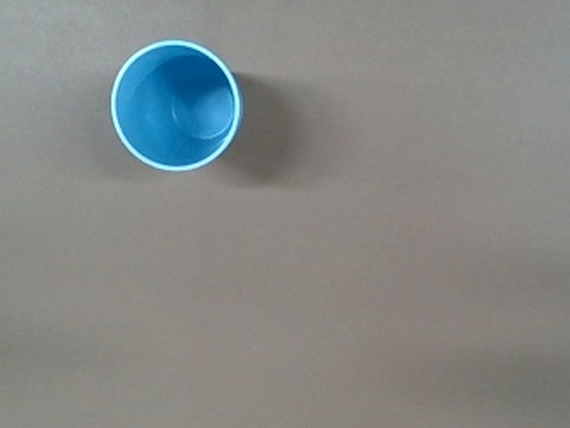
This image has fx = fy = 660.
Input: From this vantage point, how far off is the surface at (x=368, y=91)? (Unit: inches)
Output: 19.4
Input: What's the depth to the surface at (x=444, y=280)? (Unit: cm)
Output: 50.8
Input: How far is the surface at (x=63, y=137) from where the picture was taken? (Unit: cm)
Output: 51.6
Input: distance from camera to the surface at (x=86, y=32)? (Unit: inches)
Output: 19.8
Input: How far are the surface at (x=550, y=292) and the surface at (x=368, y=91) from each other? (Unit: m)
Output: 0.211
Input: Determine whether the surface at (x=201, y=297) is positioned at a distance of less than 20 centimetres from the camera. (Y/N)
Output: N
